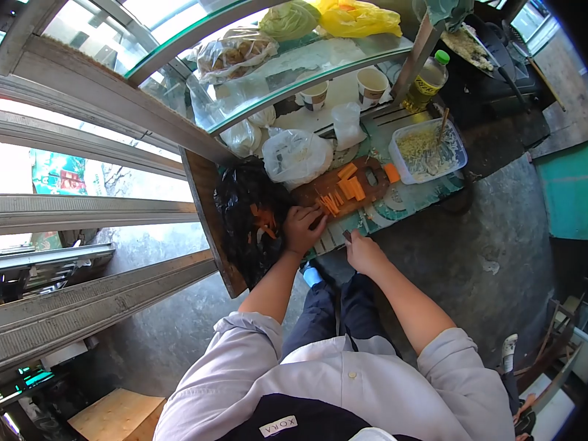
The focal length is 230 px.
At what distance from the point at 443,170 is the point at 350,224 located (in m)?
0.310

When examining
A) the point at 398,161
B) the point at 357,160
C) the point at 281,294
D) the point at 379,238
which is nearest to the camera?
the point at 281,294

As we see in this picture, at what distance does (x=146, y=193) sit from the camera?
5.378 ft

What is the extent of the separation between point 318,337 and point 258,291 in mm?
327

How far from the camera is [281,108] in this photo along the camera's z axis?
21.26 inches

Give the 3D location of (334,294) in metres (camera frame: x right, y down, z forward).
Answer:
(0.221, 0.390, 1.147)

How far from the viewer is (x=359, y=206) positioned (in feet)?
1.784

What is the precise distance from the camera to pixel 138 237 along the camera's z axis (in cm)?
147.1

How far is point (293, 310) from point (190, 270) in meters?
1.101

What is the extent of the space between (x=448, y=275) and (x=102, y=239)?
276.8 centimetres

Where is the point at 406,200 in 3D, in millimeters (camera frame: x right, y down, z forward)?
(292, -53, 531)

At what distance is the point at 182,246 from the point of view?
1.407 m

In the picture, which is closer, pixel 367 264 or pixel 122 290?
pixel 122 290

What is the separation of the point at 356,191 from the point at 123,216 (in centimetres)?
48.3

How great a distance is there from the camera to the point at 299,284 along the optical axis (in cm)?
131.6

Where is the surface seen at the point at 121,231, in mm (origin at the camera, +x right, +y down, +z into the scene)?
(-1430, 82, 1484)

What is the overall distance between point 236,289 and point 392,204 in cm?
42.4

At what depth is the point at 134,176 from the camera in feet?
5.137

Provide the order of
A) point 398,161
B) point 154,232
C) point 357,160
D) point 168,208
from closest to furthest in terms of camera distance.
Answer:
point 168,208 < point 398,161 < point 357,160 < point 154,232

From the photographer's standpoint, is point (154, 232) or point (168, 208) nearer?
point (168, 208)

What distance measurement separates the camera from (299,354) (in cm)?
45.9

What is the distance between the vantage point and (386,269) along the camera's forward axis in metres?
0.411

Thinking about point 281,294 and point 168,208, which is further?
point 281,294
